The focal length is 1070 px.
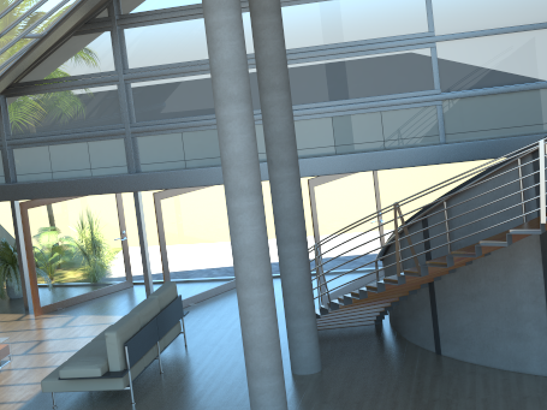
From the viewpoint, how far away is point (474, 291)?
12.7 metres

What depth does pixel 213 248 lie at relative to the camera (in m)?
18.1

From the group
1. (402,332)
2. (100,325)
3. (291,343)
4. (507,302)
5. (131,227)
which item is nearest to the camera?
(507,302)

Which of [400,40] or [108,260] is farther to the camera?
[108,260]

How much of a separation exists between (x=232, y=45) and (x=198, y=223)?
7723 mm

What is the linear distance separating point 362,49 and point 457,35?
4.66 feet

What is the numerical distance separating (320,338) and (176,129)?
176 inches

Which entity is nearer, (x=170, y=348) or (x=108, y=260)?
(x=170, y=348)

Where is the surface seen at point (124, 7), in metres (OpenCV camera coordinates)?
(-2.42, -3.21, 17.10)

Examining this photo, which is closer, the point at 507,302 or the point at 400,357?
the point at 507,302

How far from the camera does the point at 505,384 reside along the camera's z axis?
12.1m

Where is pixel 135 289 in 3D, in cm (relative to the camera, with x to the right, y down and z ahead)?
(-253, 154, 1942)

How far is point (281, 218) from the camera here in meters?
12.9

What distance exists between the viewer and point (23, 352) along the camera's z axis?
15.6 metres

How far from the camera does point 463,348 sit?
13.0 m

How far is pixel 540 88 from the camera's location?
1626 cm

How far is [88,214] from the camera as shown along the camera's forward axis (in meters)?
18.9

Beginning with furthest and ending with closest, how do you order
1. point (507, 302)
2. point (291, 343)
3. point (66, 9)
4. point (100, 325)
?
point (100, 325) → point (66, 9) → point (291, 343) → point (507, 302)

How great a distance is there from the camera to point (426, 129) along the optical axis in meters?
16.5

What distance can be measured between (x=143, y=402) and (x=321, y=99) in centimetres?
607

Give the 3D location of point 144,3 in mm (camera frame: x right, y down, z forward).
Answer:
(-2072, -3260, 16988)

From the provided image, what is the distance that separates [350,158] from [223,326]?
3212 mm

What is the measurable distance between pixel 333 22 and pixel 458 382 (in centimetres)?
645
